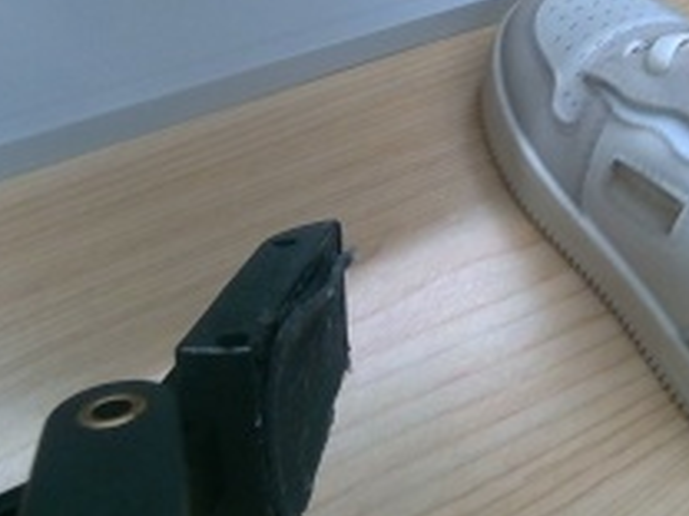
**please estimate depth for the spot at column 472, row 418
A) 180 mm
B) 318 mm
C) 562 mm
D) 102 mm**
A) 180 mm

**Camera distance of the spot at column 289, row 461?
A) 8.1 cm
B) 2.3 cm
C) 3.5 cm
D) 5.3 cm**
A) 8.1 cm

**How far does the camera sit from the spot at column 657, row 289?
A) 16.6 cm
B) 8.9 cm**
A) 16.6 cm

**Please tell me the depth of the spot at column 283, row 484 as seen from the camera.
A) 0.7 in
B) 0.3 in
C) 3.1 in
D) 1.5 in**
C) 3.1 in

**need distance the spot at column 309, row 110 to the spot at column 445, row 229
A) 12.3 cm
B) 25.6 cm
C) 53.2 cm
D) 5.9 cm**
D) 5.9 cm

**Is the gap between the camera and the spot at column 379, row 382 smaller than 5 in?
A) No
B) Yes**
A) No

